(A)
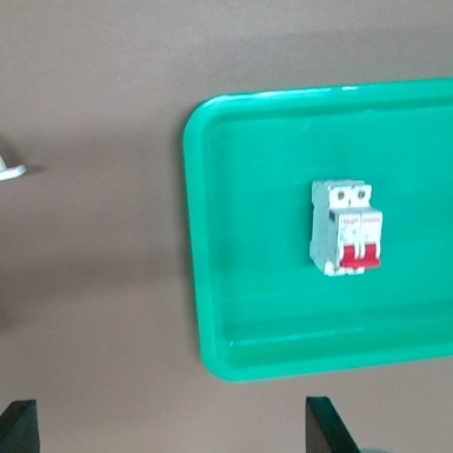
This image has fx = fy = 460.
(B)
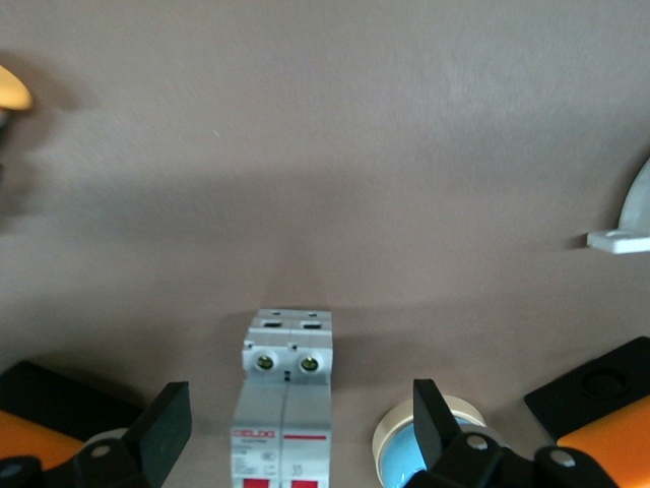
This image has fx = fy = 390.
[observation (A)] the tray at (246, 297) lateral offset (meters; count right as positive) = +0.06
